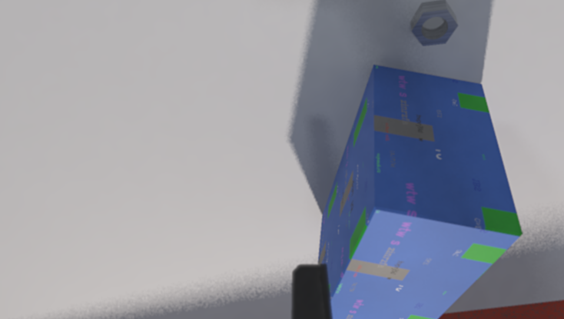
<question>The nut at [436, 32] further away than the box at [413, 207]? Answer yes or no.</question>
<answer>yes</answer>
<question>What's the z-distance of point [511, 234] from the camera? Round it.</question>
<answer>The camera is 15 cm from point [511, 234].</answer>
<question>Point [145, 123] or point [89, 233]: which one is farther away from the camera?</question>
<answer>Point [89, 233], by depth.</answer>
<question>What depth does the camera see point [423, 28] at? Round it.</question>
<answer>The camera is 19 cm from point [423, 28].</answer>
